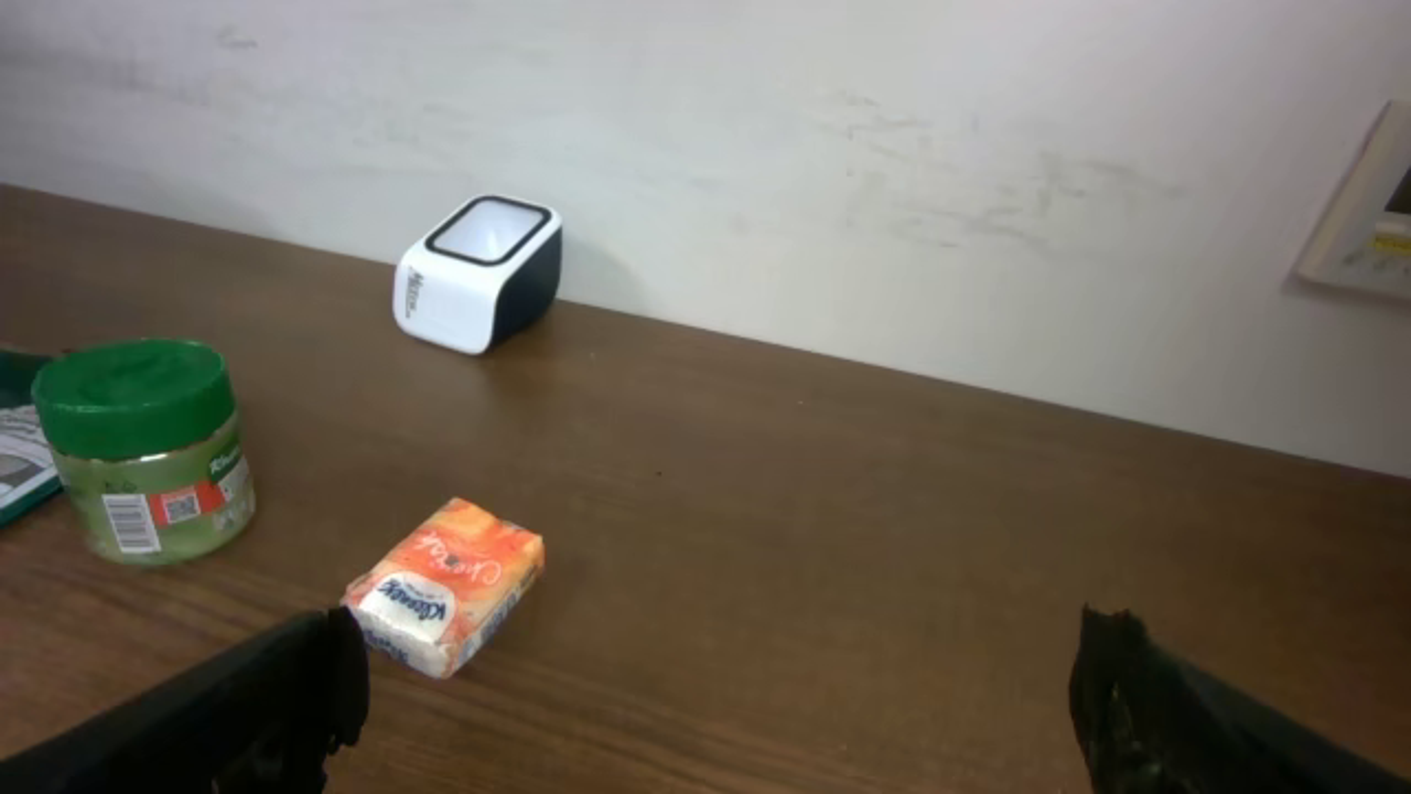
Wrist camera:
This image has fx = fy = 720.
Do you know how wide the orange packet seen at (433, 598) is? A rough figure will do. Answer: 3 inches.
